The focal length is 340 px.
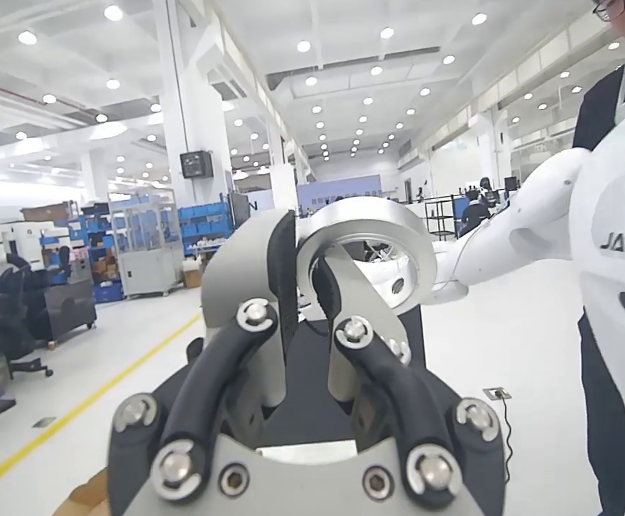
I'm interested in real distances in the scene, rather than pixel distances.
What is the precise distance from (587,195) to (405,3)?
7136mm

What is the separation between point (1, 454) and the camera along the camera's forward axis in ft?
6.255

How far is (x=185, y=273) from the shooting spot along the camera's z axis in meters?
6.261

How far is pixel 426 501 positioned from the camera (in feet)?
0.187

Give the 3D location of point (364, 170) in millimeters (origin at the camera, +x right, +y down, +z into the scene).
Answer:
(1242, -2081, 8037)

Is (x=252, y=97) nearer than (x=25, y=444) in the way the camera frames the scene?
No

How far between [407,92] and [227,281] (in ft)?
29.439

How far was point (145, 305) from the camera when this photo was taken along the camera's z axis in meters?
5.425

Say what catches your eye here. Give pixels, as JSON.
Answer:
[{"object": "ring", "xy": [368, 251]}]

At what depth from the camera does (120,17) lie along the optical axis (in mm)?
5015

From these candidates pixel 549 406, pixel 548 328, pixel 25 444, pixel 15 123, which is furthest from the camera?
pixel 15 123

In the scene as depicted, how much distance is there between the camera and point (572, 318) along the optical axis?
9.679 feet

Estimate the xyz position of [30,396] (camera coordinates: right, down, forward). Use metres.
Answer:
(-2.301, 1.134, 2.653)

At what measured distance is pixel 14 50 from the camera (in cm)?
535.8

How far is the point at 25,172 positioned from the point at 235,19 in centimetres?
550.8

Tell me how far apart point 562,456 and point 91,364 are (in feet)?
12.178

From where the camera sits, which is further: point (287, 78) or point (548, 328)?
point (287, 78)

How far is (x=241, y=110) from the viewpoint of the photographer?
738.0cm
